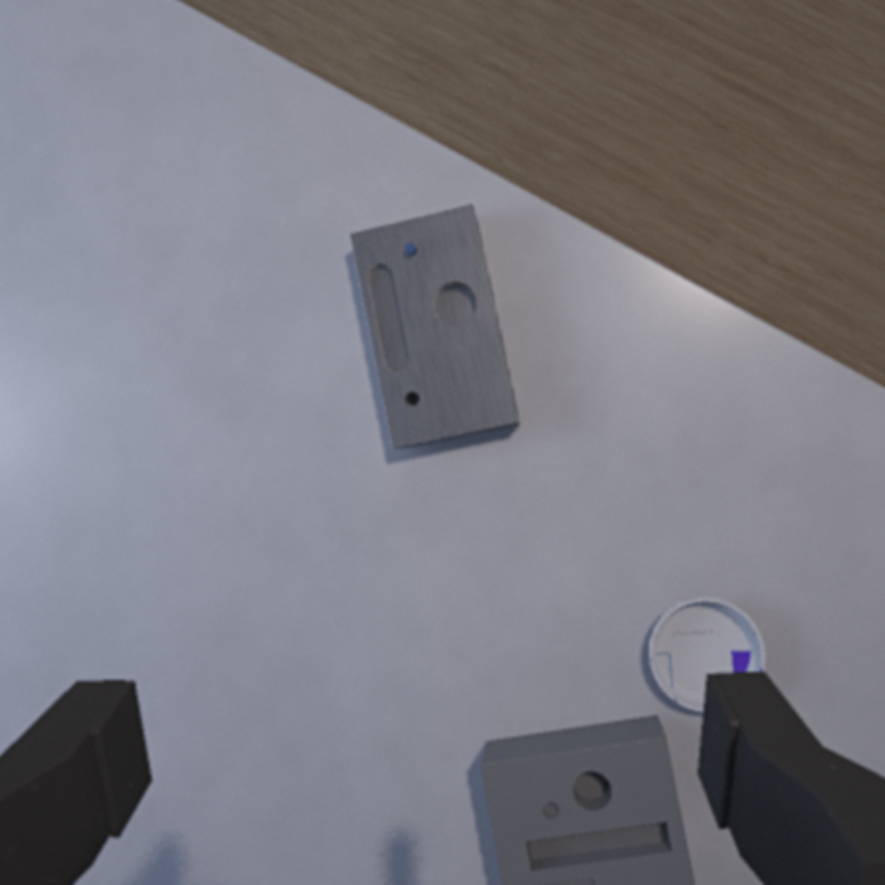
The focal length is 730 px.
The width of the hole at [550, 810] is 1.0 cm.
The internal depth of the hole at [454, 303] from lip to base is 1.1 cm.
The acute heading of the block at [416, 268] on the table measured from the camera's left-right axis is 78 degrees.
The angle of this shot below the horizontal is 81 degrees.
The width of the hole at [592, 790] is 2.4 cm.
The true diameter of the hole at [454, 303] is 3.0 cm.
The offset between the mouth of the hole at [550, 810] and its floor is 0.4 cm.
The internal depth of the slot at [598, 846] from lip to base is 1.3 cm.
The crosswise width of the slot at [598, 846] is 1.8 cm.
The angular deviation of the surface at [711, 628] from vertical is 90 degrees.
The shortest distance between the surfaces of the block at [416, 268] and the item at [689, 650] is 15.6 cm.
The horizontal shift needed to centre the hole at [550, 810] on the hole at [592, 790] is 2.9 cm.
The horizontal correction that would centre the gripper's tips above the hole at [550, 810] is 16.9 cm.
